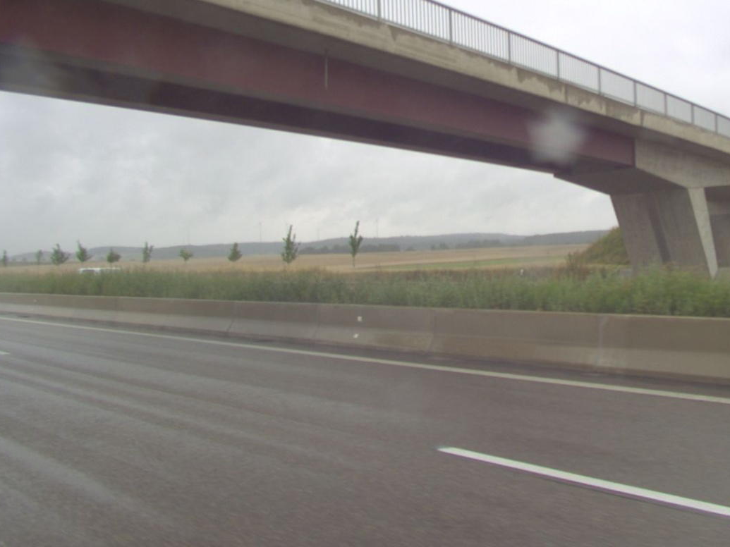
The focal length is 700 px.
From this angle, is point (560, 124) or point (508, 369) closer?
point (508, 369)

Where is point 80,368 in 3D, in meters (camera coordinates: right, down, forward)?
(-4.58, 1.50, 12.35)

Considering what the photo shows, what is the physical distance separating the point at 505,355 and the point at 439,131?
10.7 m

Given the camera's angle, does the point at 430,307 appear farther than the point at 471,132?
No

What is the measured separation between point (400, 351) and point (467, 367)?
1709 millimetres

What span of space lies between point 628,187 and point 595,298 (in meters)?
22.3

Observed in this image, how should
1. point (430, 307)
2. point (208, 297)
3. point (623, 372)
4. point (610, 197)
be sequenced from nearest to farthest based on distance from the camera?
point (623, 372) < point (430, 307) < point (208, 297) < point (610, 197)

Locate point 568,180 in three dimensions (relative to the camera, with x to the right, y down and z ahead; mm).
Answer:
(8927, -3967, 29940)

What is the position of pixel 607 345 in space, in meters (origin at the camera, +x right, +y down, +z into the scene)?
(3.59, 1.05, 10.06)

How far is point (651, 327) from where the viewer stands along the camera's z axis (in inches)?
375

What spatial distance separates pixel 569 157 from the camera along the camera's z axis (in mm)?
28924

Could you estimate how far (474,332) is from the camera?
12009mm

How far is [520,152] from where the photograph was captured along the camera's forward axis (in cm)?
2691

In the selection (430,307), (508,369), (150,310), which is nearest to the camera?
(508,369)

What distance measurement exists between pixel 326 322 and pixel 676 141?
19.3 m

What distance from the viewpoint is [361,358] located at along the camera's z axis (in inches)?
493

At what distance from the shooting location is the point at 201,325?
19134mm

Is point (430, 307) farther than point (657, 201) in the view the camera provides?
No

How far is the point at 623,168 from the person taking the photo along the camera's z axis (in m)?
27.1

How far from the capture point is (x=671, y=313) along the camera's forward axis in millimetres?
9653

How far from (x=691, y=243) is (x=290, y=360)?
24.9 meters

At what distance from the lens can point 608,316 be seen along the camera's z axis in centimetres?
1005

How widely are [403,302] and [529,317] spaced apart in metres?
3.55
